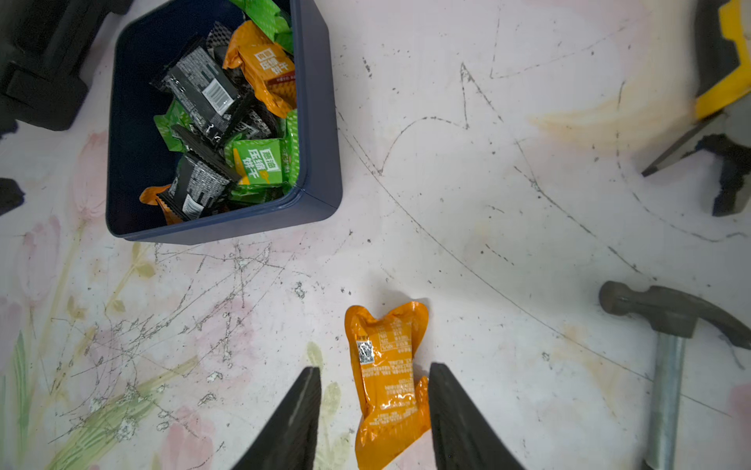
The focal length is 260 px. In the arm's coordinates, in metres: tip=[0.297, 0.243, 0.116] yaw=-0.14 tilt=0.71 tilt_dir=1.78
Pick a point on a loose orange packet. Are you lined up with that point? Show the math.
Loose orange packet: at (385, 366)
Spot straight below the gripper: (408, 340)
Error right in the image ≈ -0.013 m
Error up in the image ≈ -0.014 m
Image right, in the arm's axes = (cos(yaw), sin(yaw)) = (cos(-0.14), sin(-0.14)) = (0.990, -0.140)
Image up, in the arm's axes = (-sin(yaw), cos(yaw)) = (0.140, 0.990)
Move = error right × image right + error up × image up = -0.013 × (0.990, -0.140) + (-0.014) × (0.140, 0.990) = (-0.015, -0.012) m
Target = tip + move = (0.297, 0.243) + (-0.015, -0.012) = (0.282, 0.231) m
Distance to move = √((-0.015)² + (-0.012)²) = 0.019 m
Lined up (within 0.02 m)? 0.019 < 0.02, so yes
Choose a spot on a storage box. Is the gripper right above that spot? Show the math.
Storage box: at (319, 141)
Spot straight below the gripper: (408, 340)
Error right in the image ≈ -0.057 m
Error up in the image ≈ 0.126 m
Image right, in the arm's axes = (cos(yaw), sin(yaw)) = (cos(-0.14), sin(-0.14)) = (0.990, -0.140)
Image up, in the arm's axes = (-sin(yaw), cos(yaw)) = (0.140, 0.990)
Move = error right × image right + error up × image up = -0.057 × (0.990, -0.140) + 0.126 × (0.140, 0.990) = (-0.039, 0.133) m
Target = tip + move = (0.297, 0.243) + (-0.039, 0.133) = (0.258, 0.376) m
Distance to move = √((-0.039)² + 0.133²) = 0.139 m
Lined up (within 0.02 m)? 0.139 ≥ 0.02, so no
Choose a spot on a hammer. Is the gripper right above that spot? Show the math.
Hammer: at (665, 321)
Spot straight below the gripper: (408, 340)
Error right in the image ≈ 0.137 m
Error up in the image ≈ 0.015 m
Image right, in the arm's axes = (cos(yaw), sin(yaw)) = (cos(-0.14), sin(-0.14)) = (0.990, -0.140)
Image up, in the arm's axes = (-sin(yaw), cos(yaw)) = (0.140, 0.990)
Move = error right × image right + error up × image up = 0.137 × (0.990, -0.140) + 0.015 × (0.140, 0.990) = (0.138, -0.004) m
Target = tip + move = (0.297, 0.243) + (0.138, -0.004) = (0.435, 0.239) m
Distance to move = √(0.138² + (-0.004)²) = 0.138 m
Lined up (within 0.02 m)? 0.138 ≥ 0.02, so no
